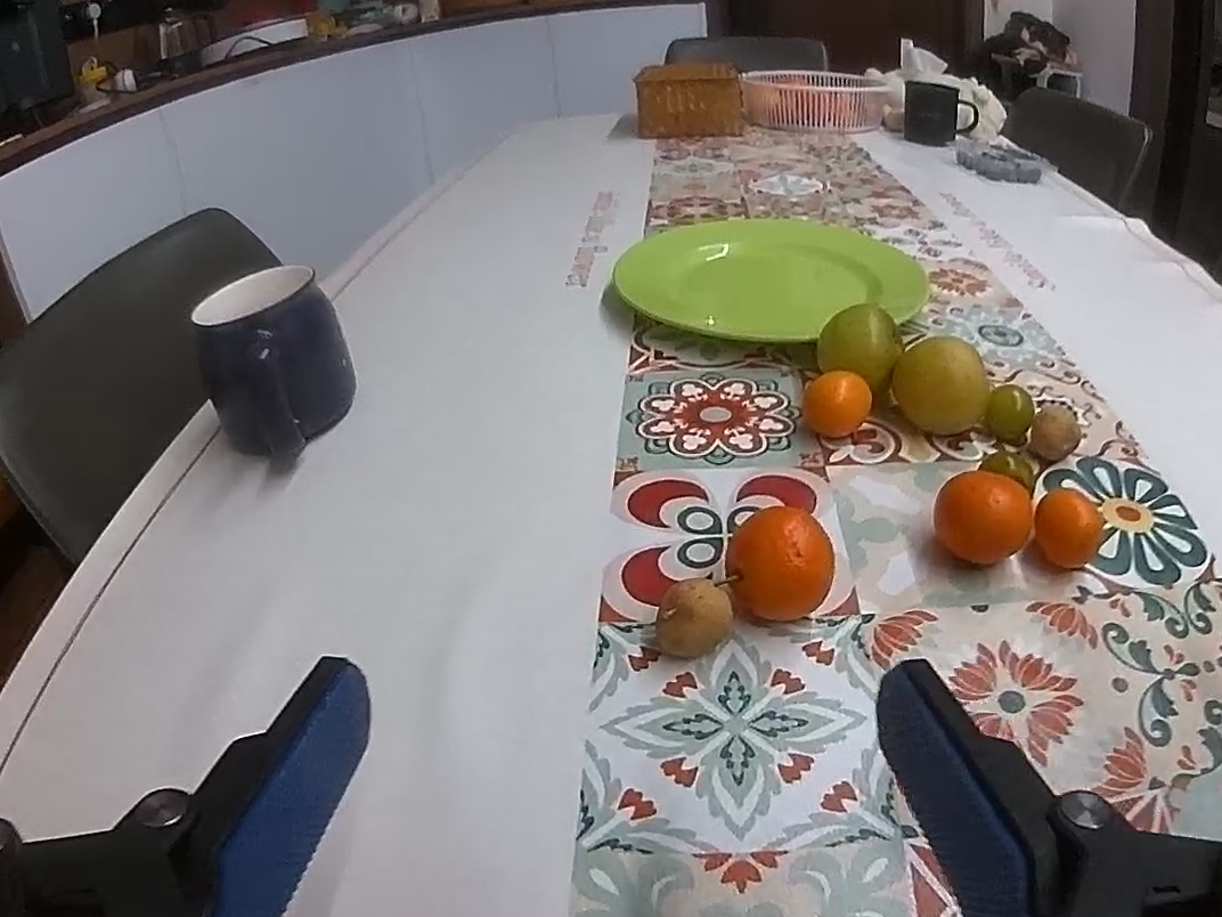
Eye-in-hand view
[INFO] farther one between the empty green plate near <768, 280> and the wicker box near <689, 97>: wicker box
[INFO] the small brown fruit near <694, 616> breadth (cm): 2.7
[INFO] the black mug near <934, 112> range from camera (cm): 88.4
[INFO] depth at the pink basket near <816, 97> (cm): 95.4
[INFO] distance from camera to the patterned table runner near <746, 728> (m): 0.222
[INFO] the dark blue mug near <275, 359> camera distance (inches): 13.2
